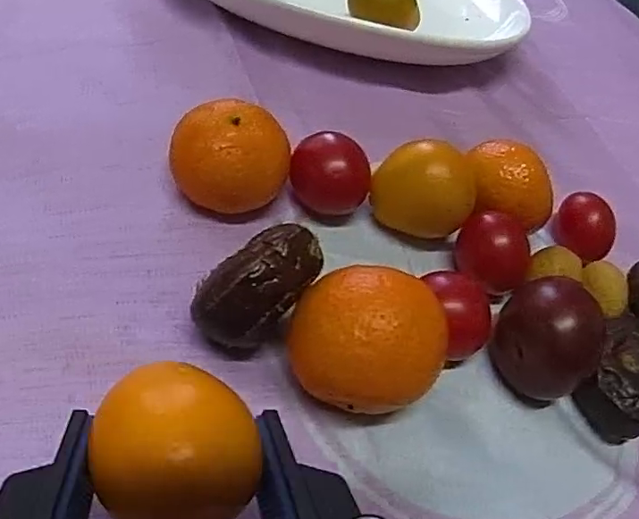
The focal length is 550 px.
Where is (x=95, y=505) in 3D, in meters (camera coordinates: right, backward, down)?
(-0.056, -0.125, 0.065)

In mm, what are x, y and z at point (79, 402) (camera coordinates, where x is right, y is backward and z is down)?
(-67, -142, 41)

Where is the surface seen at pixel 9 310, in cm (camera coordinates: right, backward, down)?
(-9.7, -15.3, 1.6)

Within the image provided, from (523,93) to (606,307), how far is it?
17.0 centimetres

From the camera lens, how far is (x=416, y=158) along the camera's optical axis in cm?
19.8

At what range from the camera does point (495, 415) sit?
0.571 feet

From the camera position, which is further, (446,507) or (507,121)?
(507,121)

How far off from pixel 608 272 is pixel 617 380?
1.93 inches

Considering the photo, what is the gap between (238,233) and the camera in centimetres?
19.6

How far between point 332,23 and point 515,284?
14.4cm

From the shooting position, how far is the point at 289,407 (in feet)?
0.520

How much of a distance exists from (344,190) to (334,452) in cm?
9.2

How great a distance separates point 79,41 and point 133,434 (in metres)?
0.233

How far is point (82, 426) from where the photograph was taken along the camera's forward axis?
0.324 feet

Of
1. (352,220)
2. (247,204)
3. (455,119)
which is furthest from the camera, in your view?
(455,119)

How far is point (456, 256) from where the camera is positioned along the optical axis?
204mm

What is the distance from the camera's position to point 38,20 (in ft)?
0.839

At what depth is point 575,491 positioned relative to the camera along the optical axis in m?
0.163

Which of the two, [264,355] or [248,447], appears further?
[264,355]

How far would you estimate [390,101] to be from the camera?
10.69 inches

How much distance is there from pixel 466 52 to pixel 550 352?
0.562 feet

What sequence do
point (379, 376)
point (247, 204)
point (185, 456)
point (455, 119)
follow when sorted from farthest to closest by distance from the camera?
point (455, 119) → point (247, 204) → point (379, 376) → point (185, 456)

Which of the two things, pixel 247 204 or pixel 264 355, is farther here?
pixel 247 204
